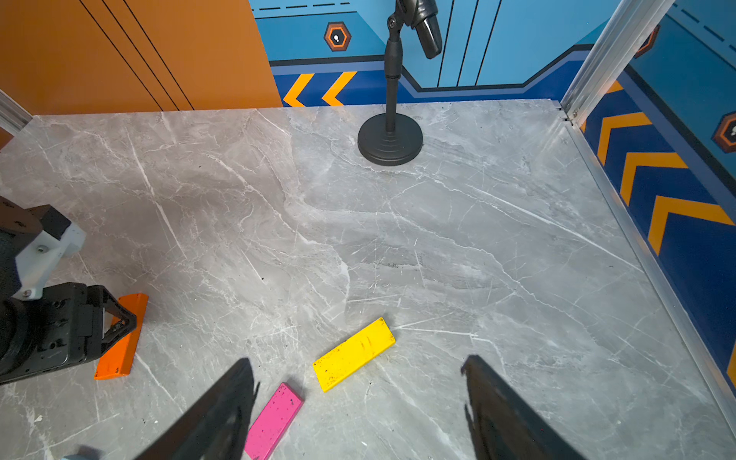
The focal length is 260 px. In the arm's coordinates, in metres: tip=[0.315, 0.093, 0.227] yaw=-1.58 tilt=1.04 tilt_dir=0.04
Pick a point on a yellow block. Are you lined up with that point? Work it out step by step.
Yellow block: pixel (335, 366)
Where the gripper would land if it went straight down: (377, 393)
Gap right in the image ≈ -0.043 m
Gap up in the image ≈ 0.022 m
Image right, in the arm's axes = (cos(yaw), sin(yaw)) = (cos(-1.58), sin(-1.58)) = (-0.009, -1.000)
Image up, in the arm's axes = (-sin(yaw), cos(yaw)) = (1.000, -0.009)
Move = gap right × image right + gap up × image up = -0.043 × (-0.009, -1.000) + 0.022 × (1.000, -0.009) = (0.022, 0.043) m
New position = tip + move = (0.315, 0.093) + (0.022, 0.043) = (0.337, 0.136) m
Distance to move = √(0.022² + 0.043²) = 0.048 m
Lined up (within 0.02 m)? 0.048 ≥ 0.02, so no
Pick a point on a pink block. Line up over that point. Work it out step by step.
Pink block: pixel (269, 427)
Where the gripper would land if it went straight down: (377, 393)
Gap right in the image ≈ -0.106 m
Gap up in the image ≈ -0.028 m
Image right, in the arm's axes = (cos(yaw), sin(yaw)) = (cos(-1.58), sin(-1.58)) = (-0.009, -1.000)
Image up, in the arm's axes = (-sin(yaw), cos(yaw)) = (1.000, -0.009)
Move = gap right × image right + gap up × image up = -0.106 × (-0.009, -1.000) + (-0.028) × (1.000, -0.009) = (-0.027, 0.106) m
New position = tip + move = (0.315, 0.093) + (-0.027, 0.106) = (0.288, 0.199) m
Distance to move = √((-0.027)² + 0.106²) = 0.109 m
Lined up to begin with (within 0.02 m)? 0.109 ≥ 0.02, so no
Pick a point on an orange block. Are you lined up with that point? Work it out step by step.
Orange block: pixel (116, 361)
Where the gripper would land if it went straight down: (377, 393)
Gap right in the image ≈ -0.297 m
Gap up in the image ≈ 0.025 m
Image right, in the arm's axes = (cos(yaw), sin(yaw)) = (cos(-1.58), sin(-1.58)) = (-0.009, -1.000)
Image up, in the arm's axes = (-sin(yaw), cos(yaw)) = (1.000, -0.009)
Move = gap right × image right + gap up × image up = -0.297 × (-0.009, -1.000) + 0.025 × (1.000, -0.009) = (0.028, 0.297) m
New position = tip + move = (0.315, 0.093) + (0.028, 0.297) = (0.343, 0.390) m
Distance to move = √(0.028² + 0.297²) = 0.298 m
Lined up (within 0.02 m)? 0.298 ≥ 0.02, so no
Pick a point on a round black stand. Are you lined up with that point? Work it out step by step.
Round black stand: pixel (389, 149)
Where the gripper would land if it went straight down: (377, 393)
Gap right in the image ≈ 0.029 m
Gap up in the image ≈ 0.324 m
Image right, in the arm's axes = (cos(yaw), sin(yaw)) = (cos(-1.58), sin(-1.58)) = (-0.009, -1.000)
Image up, in the arm's axes = (-sin(yaw), cos(yaw)) = (1.000, -0.009)
Move = gap right × image right + gap up × image up = 0.029 × (-0.009, -1.000) + 0.324 × (1.000, -0.009) = (0.324, -0.032) m
New position = tip + move = (0.315, 0.093) + (0.324, -0.032) = (0.639, 0.061) m
Distance to move = √(0.324² + (-0.032)²) = 0.326 m
Lined up (within 0.02 m)? 0.326 ≥ 0.02, so no
